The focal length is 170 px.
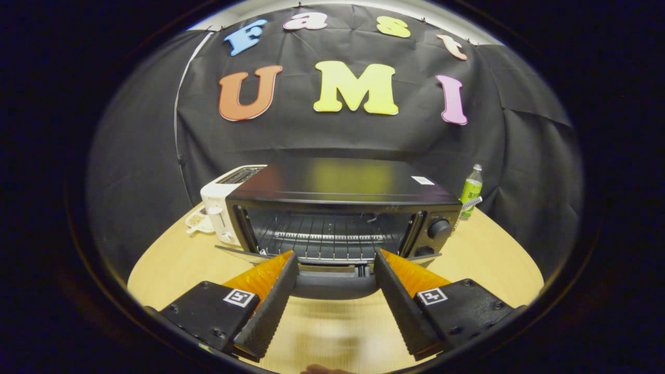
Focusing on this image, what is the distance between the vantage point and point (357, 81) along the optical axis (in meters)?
0.552

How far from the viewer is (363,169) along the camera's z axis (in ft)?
1.010

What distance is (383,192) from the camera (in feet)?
0.698

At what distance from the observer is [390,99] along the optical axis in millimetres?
575

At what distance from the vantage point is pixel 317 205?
18.9cm

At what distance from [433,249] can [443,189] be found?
0.110 meters

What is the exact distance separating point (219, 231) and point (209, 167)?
510 mm

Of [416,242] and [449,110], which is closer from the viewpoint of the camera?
[416,242]

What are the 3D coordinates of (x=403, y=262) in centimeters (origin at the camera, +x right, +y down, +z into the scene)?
(5.3, 6.7, 11.3)

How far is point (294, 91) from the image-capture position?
21.68 inches

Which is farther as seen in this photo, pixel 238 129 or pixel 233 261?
pixel 238 129

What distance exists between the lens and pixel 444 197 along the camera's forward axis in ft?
0.652

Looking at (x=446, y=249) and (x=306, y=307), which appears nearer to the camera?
(x=306, y=307)

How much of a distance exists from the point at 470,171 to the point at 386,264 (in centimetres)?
87.4

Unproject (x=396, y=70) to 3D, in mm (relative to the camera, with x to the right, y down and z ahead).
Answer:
(268, -620, 531)

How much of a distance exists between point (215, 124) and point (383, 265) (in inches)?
32.76

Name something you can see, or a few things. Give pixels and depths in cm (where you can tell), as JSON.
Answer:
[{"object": "wire rack", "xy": [327, 239]}, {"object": "green bottle", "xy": [471, 189], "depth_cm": 38.9}, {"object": "small dish", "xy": [197, 221], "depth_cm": 37.6}, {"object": "black toaster oven", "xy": [343, 192], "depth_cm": 21.2}, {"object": "white slot toaster", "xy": [223, 202]}]

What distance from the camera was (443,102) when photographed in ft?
1.803
